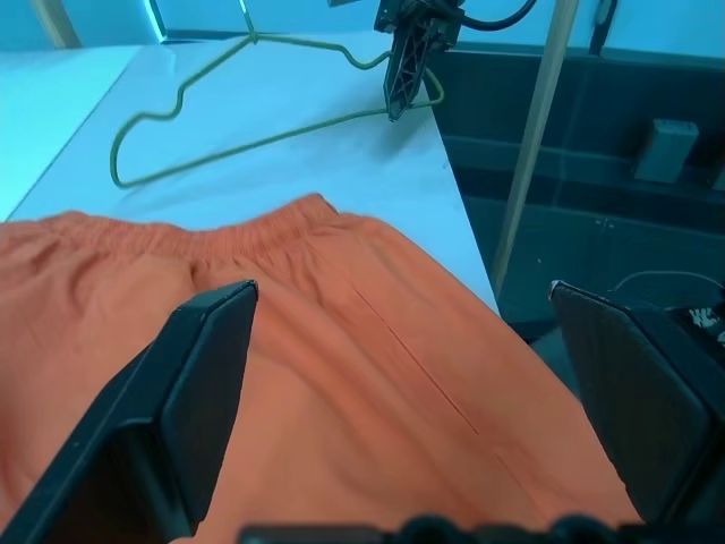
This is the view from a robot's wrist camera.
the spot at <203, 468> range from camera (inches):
2.9
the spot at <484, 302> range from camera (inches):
11.8
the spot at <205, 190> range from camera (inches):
16.2
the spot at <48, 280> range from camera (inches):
11.8
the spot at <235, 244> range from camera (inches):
12.4
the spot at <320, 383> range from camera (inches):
10.0
